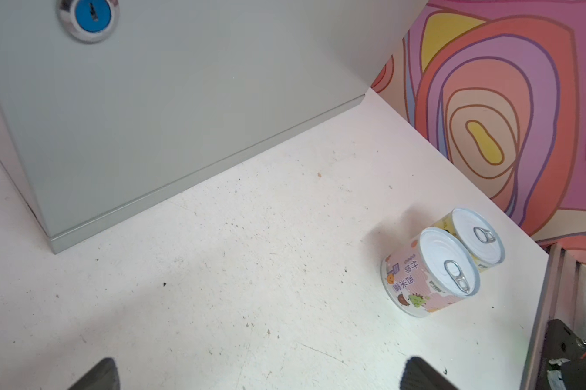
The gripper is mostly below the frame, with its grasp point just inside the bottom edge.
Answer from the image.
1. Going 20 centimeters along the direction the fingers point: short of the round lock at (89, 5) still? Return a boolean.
False
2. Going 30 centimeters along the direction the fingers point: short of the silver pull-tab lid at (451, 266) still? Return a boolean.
False
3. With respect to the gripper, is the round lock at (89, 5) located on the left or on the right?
Hmm, left.
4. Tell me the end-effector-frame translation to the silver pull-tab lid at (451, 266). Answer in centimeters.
It's 20.1 centimeters right, 9.8 centimeters down and 18.4 centimeters forward in the gripper's frame.
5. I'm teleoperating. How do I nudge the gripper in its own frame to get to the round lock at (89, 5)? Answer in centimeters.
The hand-frame displacement from the fingertips to the round lock at (89, 5) is 7.3 centimeters left, 10.5 centimeters up and 9.0 centimeters forward.
